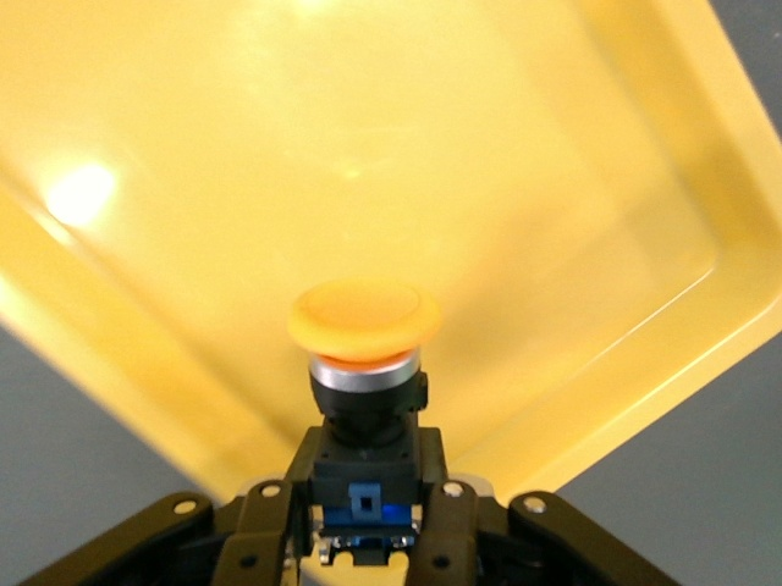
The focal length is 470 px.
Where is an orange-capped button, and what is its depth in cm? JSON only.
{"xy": [348, 320], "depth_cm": 12.3}
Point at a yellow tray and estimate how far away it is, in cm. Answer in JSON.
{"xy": [560, 165], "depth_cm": 20.2}
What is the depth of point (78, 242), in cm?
19.6
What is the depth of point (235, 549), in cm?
8.9
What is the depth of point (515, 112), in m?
0.194
